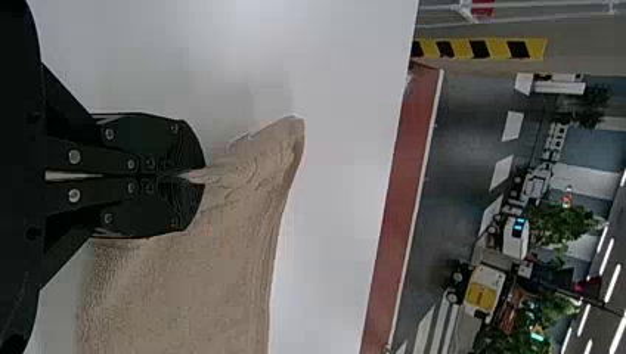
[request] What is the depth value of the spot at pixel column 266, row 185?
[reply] Roughly 31.2 cm from the viewpoint.
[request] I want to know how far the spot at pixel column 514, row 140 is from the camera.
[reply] I'd say 682.7 cm.
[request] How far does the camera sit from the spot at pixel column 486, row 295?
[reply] Around 465.6 cm.
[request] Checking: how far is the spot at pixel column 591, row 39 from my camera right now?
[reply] About 145.9 cm from the camera.
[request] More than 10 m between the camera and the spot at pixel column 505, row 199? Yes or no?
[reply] No.
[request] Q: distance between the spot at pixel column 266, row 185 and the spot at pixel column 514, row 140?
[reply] approx 788.5 cm
